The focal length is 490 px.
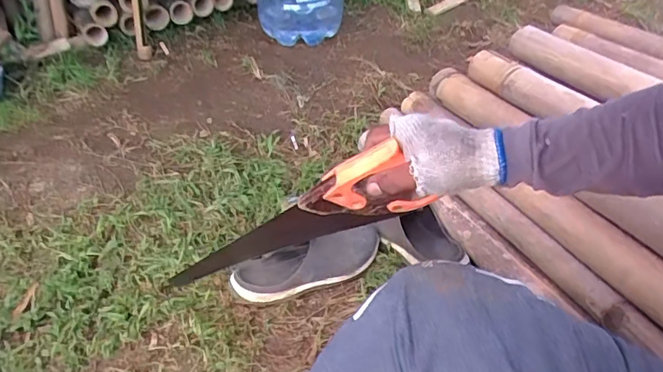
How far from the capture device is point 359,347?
1.594ft

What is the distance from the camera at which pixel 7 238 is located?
2.935 feet

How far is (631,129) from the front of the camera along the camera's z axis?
0.428 m

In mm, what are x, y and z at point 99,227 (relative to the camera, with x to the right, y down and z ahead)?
(-434, 77, 919)

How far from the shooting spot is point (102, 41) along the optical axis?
1348mm

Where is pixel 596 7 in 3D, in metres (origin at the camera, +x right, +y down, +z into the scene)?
(0.934, -0.631, 1.733)

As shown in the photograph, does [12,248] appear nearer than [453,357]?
No

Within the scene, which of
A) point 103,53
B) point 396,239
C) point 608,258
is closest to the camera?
point 608,258

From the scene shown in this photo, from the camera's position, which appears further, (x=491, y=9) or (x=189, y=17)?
(x=491, y=9)

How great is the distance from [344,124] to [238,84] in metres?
0.325

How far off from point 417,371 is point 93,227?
71.3 cm

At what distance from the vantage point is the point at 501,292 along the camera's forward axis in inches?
18.39

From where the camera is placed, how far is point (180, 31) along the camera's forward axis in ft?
4.827

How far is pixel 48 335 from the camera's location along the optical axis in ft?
2.483

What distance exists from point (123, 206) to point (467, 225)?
65.5 centimetres

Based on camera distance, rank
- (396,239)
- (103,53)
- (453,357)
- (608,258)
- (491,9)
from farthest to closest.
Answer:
(491,9)
(103,53)
(396,239)
(608,258)
(453,357)

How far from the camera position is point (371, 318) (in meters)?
0.494

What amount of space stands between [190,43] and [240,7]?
224 mm

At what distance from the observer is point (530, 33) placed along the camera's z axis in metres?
0.937

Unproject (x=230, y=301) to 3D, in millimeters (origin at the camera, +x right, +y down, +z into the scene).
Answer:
(-160, 184, 782)

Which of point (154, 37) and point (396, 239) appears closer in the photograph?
point (396, 239)

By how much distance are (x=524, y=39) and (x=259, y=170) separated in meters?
0.605

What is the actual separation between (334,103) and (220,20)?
50.8 cm
